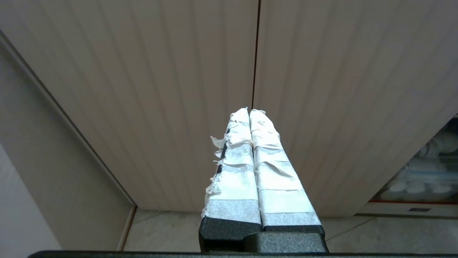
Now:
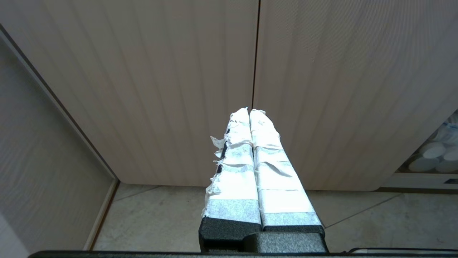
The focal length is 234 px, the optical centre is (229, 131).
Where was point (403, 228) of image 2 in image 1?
[375, 248]
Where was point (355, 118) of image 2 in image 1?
[328, 170]
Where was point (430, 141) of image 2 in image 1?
[394, 179]
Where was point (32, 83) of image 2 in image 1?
[79, 143]
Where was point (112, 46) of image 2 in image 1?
[146, 128]
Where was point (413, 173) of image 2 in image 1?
[383, 202]
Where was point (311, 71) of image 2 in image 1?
[292, 143]
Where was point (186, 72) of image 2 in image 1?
[199, 142]
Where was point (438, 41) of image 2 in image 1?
[379, 129]
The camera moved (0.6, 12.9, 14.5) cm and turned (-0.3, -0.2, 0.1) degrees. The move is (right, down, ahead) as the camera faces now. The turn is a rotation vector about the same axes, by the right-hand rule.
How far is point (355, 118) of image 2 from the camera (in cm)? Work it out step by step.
In image 1: (328, 170)
Lens distortion: small
Corrected for the turn = (328, 170) rotated by (0.3, 0.2, -0.1) degrees = (329, 169)
Parallax in y = 169 - 118 = 51 px
Pixels from centre = 169 - 131 = 38 px
Depth = (focal length * move down - pixels from centre * move ahead) / parallax = (234 * 12.9 - 38 * 14.5) / 51 = (3018.6 - 551) / 51 = 2467.6 / 51 = 48.4 cm
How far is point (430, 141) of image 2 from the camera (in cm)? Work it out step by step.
In image 1: (394, 179)
Lens distortion: small
Corrected for the turn = (394, 179) rotated by (0.3, 0.2, -0.1) degrees = (395, 178)
Parallax in y = 178 - 141 = 37 px
Pixels from centre = 178 - 131 = 47 px
Depth = (focal length * move down - pixels from centre * move ahead) / parallax = (234 * 12.9 - 47 * 14.5) / 37 = (3018.6 - 681.5) / 37 = 2337.1 / 37 = 63.2 cm
